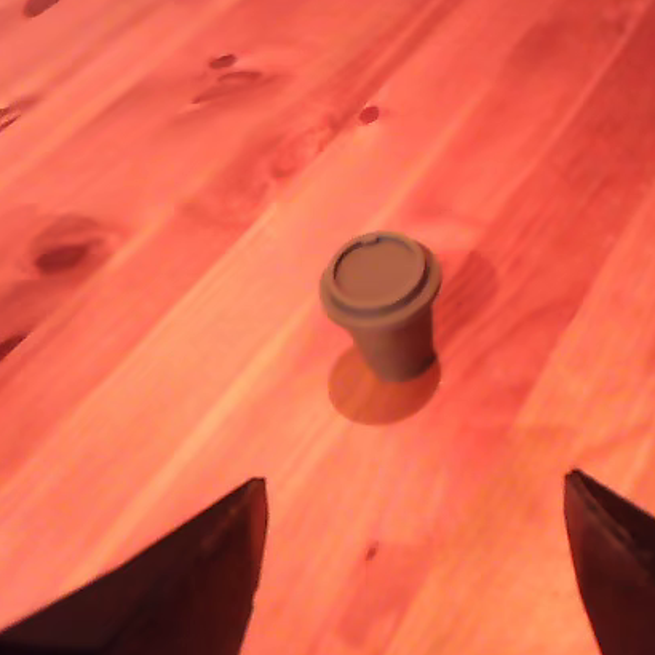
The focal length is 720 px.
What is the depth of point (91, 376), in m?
0.260
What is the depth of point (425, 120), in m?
0.323
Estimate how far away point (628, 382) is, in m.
0.218
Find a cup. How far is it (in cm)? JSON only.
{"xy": [384, 278], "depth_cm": 20.7}
